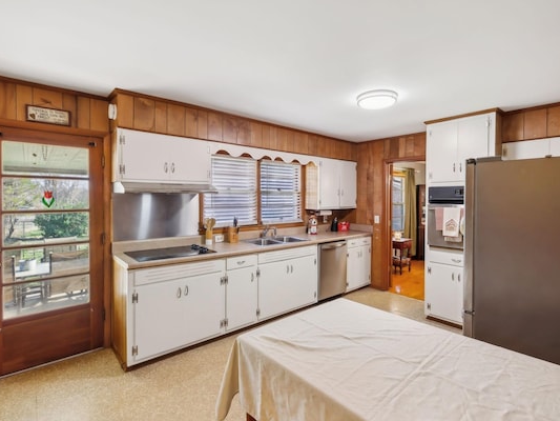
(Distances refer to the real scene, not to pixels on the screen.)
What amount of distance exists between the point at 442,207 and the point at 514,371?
2627 millimetres

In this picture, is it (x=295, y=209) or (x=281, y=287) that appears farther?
(x=295, y=209)

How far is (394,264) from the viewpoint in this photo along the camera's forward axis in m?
6.17

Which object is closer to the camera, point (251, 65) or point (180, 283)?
point (251, 65)

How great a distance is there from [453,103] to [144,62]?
2972 mm

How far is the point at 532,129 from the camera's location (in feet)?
10.4

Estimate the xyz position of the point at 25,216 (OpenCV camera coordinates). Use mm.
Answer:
(-2272, 52, 2636)

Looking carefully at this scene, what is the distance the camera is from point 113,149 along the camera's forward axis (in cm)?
289

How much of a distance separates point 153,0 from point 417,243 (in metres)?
7.44

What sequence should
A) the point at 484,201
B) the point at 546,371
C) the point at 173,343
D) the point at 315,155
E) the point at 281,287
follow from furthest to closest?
the point at 315,155 → the point at 281,287 → the point at 173,343 → the point at 484,201 → the point at 546,371

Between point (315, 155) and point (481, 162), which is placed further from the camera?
point (315, 155)

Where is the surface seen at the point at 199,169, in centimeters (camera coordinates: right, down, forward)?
(-90, -45, 328)

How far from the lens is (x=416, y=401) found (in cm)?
106

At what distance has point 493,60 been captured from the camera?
2114 millimetres

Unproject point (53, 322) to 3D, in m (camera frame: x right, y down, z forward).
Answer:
(-2.11, 1.04, 2.75)

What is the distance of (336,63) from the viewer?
220cm

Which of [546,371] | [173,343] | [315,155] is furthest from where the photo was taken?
[315,155]

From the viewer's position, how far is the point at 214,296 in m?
3.06

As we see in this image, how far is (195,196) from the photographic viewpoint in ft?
11.5

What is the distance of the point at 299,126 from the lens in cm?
416

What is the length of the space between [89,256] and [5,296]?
67cm

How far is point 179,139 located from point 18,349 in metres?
2.37

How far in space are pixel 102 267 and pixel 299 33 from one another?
2817 mm
